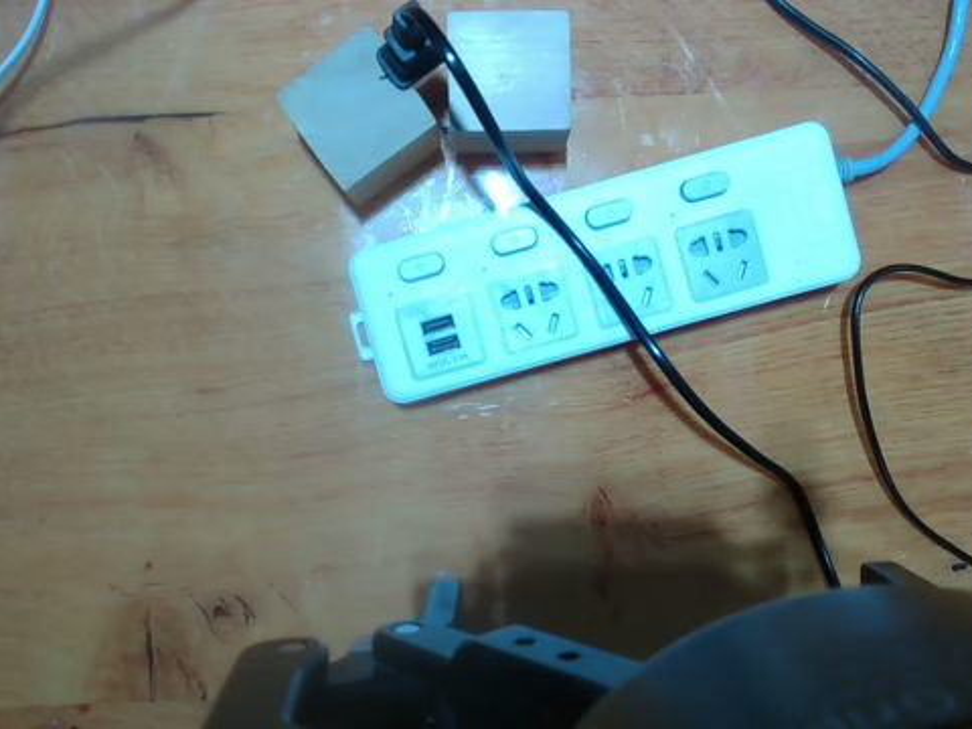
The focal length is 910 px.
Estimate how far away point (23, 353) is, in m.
0.428
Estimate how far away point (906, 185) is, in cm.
42.2
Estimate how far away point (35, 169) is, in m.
0.426
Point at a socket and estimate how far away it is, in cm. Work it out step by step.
Position in the image: (719, 246)
Endpoints: (685, 266), (761, 245)
Apparent span = sqrt((761 - 685)^2 + (266 - 245)^2) = 79 px
Real span ≈ 3.4 cm
Distance from the camera = focal length * real span / apparent span = 910 * 3.4 / 79 = 39.2 cm
